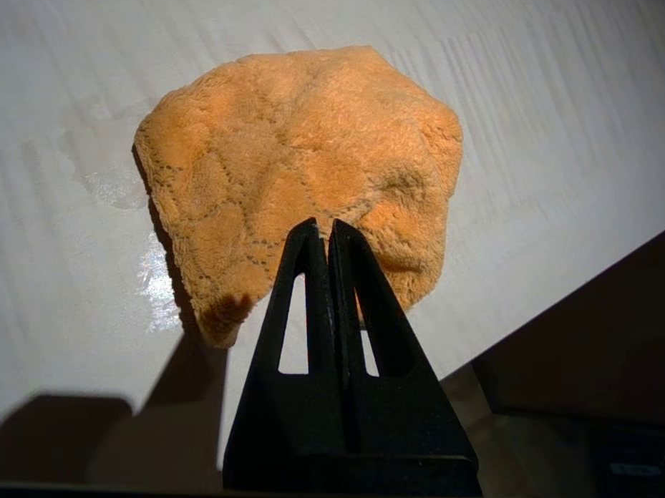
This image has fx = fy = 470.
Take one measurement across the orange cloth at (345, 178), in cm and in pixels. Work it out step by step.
True span: about 15.4 cm
Edge pixels: (160, 218), (461, 153)
Apparent span = sqrt((461 - 160)^2 + (218 - 153)^2) = 308 px
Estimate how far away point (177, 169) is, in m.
0.22
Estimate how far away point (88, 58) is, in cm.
23.7
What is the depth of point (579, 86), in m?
0.38
